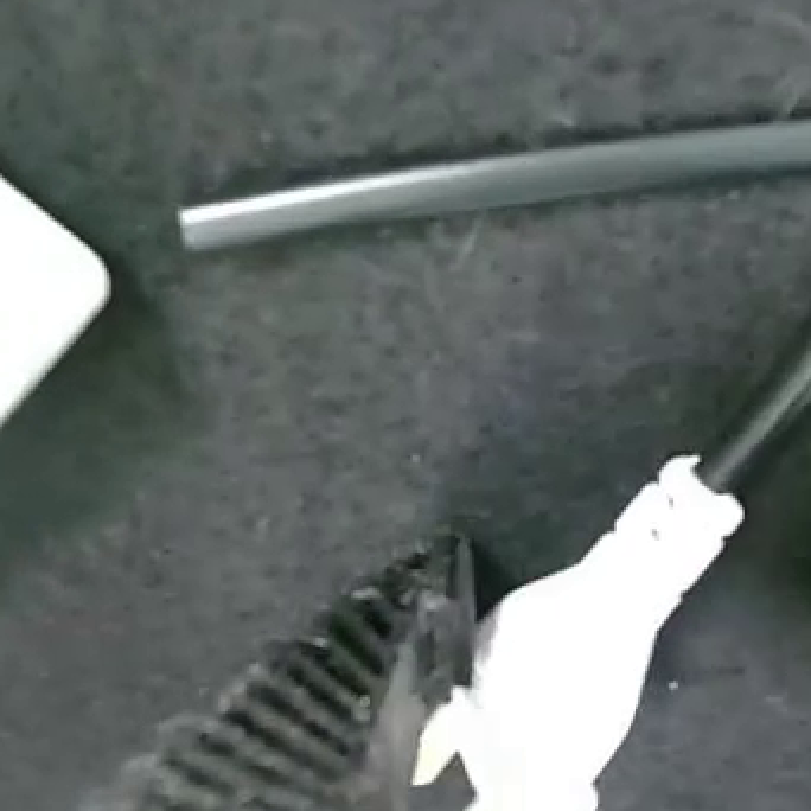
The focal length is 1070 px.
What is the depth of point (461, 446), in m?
0.111
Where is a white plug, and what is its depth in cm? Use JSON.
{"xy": [565, 677], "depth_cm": 11.1}
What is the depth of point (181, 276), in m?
0.103
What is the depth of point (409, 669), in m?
0.106
